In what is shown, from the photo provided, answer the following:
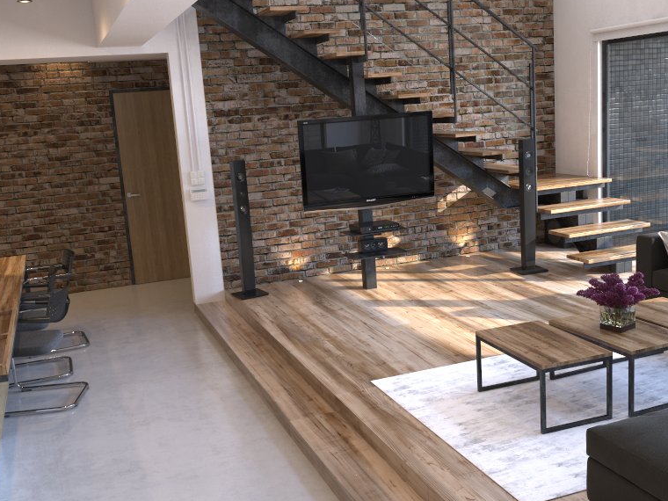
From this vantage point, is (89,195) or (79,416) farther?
(89,195)

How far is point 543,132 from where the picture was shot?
8187 mm

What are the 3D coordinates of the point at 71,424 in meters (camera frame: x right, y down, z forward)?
(-1.63, 1.08, 4.84)

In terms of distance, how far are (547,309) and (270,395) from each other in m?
2.31

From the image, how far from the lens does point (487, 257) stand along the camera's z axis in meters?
7.88

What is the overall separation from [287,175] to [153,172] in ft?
6.64

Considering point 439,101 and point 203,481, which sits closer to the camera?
point 203,481

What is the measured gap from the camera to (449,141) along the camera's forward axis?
23.7 ft

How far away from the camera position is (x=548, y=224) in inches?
323

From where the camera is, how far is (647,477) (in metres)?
2.68

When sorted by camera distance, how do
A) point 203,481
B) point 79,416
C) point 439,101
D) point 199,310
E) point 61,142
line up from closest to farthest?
point 203,481 < point 79,416 < point 199,310 < point 439,101 < point 61,142

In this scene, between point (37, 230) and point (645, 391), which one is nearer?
point (645, 391)

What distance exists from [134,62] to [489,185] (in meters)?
3.98

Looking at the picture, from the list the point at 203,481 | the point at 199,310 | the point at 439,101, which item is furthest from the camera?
the point at 439,101

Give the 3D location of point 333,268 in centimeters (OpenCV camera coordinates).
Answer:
(0, 18, 761)

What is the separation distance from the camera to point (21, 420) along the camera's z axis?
16.3ft

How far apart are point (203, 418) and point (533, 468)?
217 centimetres

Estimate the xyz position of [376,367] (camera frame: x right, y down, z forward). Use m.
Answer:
(0.27, 0.73, 4.86)

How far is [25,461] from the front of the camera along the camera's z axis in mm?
4350

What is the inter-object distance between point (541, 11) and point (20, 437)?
6.28 meters

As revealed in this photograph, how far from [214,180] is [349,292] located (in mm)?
1599

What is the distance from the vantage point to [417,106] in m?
7.65

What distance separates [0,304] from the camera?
16.0ft
